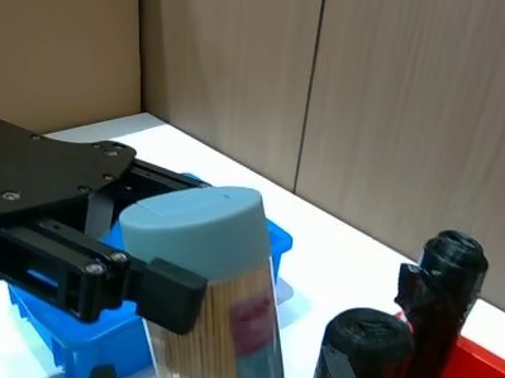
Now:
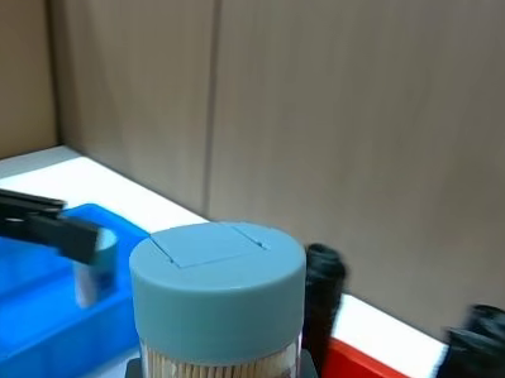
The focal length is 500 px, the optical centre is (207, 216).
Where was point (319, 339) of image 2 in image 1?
[447, 334]
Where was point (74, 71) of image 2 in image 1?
[163, 37]
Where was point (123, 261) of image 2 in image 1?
hidden
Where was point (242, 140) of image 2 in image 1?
[343, 114]
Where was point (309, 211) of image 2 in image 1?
[414, 193]
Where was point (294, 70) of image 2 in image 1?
[412, 39]
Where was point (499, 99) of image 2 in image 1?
out of view
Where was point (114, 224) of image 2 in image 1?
hidden
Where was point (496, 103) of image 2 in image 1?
out of view
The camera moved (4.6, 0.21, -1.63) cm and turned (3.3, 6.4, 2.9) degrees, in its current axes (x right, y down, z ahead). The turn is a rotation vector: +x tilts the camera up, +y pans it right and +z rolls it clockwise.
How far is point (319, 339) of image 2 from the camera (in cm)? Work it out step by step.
Same point in image 1: (447, 334)
Lens distortion: small
With the camera's turn undone = (447, 334) rotated by (-3.3, -6.4, -2.9) degrees = (390, 348)
Disparity in x = 390 − 319 = 71 px
Pixels from centre = 390 − 207 = 183 px
Depth = (focal length × move right − pixels from centre × move ahead) / disparity = (500 × 4.6 − 183 × (-1.63)) / 71 = (2300 − (-298.29)) / 71 = 2598.29 / 71 = 36.6 cm
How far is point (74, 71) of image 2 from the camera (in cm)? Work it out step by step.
Same point in image 1: (163, 37)
Lens distortion: small
With the camera's turn undone = (163, 37) rotated by (-3.3, -6.4, -2.9) degrees = (99, 70)
Disparity in x = 99 − 74 = 25 px
Pixels from centre = 99 − 207 = -108 px
Depth = (focal length × move right − pixels from centre × move ahead) / disparity = (500 × 4.6 − (-108) × (-1.63)) / 25 = (2300 − 176.04) / 25 = 2123.96 / 25 = 85.0 cm
